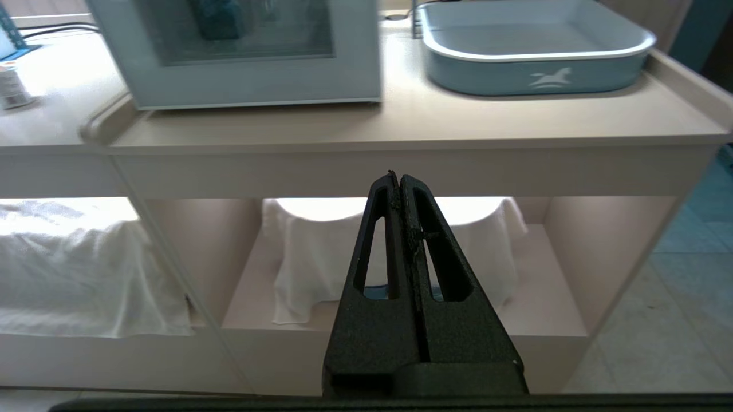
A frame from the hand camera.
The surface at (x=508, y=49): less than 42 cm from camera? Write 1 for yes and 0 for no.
0
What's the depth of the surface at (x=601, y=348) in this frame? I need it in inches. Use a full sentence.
Along the camera's viewing axis, the surface at (x=601, y=348) is 47.4 in out.
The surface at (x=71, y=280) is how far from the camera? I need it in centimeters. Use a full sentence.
From where the picture was taken, the surface at (x=71, y=280) is about 88.1 cm away.
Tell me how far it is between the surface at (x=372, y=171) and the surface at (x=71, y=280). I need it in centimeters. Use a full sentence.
The vector from the surface at (x=372, y=171) to the surface at (x=71, y=280) has a length of 82.7 cm.
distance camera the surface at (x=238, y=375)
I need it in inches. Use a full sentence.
The camera sees the surface at (x=238, y=375) at a depth of 40.1 in.
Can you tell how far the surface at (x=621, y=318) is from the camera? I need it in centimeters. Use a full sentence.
The depth of the surface at (x=621, y=318) is 127.0 cm.
